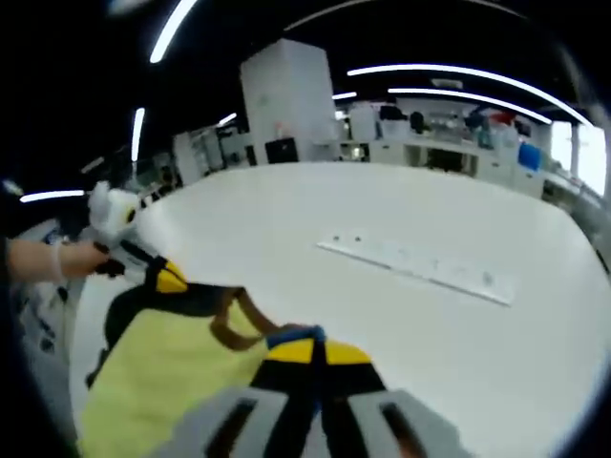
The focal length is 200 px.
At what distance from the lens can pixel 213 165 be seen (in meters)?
5.158

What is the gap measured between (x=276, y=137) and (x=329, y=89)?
4.104 ft

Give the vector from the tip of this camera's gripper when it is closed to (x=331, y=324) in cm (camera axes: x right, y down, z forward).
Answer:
(0.6, 2.2, 6.0)

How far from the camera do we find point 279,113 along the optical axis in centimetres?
226.2

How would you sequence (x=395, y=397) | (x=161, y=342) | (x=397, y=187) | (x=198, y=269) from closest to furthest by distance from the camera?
(x=395, y=397) < (x=161, y=342) < (x=198, y=269) < (x=397, y=187)

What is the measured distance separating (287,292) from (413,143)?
2.173 metres

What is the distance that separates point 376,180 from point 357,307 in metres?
0.489

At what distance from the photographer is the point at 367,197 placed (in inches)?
18.24

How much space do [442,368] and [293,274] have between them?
8.21 inches

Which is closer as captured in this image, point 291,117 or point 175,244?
point 175,244

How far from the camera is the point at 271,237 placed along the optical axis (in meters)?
0.363

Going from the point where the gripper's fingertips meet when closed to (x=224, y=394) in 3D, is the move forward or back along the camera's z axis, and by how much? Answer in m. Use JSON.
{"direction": "back", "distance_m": 0.075}

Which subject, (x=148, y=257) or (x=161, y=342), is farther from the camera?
(x=148, y=257)

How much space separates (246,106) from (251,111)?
15.7cm

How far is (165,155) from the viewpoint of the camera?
4.079 m

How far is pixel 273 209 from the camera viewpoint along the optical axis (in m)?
0.483

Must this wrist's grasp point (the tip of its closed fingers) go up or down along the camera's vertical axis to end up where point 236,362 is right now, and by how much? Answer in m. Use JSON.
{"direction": "down", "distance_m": 0.044}

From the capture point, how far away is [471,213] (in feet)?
1.092

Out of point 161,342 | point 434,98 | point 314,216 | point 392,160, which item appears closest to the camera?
point 161,342

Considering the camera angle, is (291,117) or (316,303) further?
(291,117)

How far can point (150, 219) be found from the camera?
0.746 metres

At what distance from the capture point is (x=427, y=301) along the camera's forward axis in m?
0.188

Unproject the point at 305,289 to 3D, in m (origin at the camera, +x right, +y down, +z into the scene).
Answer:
(-0.011, 0.051, 0.236)

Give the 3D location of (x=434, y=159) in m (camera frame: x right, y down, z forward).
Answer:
(1.715, -1.242, 2.268)

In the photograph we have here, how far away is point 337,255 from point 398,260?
87 mm

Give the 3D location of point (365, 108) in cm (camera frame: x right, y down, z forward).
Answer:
(56.3, -153.1, 176.3)

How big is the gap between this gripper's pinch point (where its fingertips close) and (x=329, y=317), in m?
0.071
